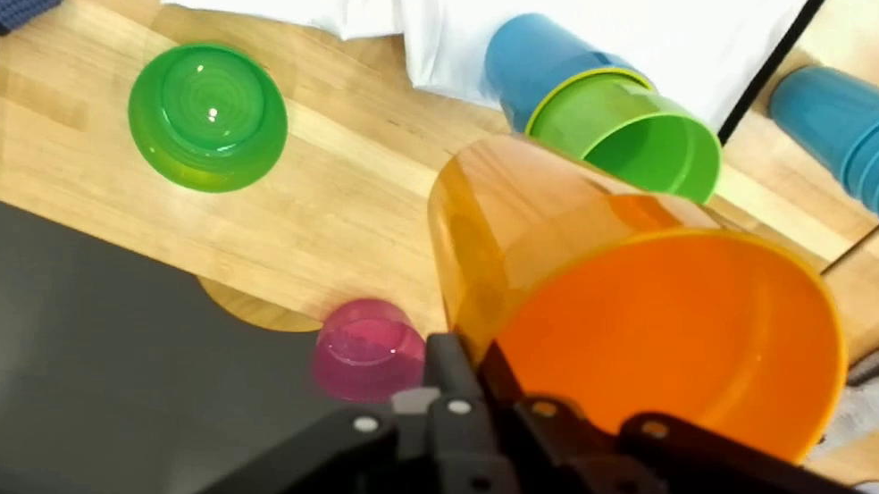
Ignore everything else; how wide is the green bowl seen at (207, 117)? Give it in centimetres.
11.8 cm

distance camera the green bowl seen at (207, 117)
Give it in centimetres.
53.2 cm

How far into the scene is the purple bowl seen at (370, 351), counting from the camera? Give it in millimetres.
701 mm

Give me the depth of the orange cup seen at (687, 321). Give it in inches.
8.2 in

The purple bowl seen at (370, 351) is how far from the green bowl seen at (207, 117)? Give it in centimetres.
29.6 cm

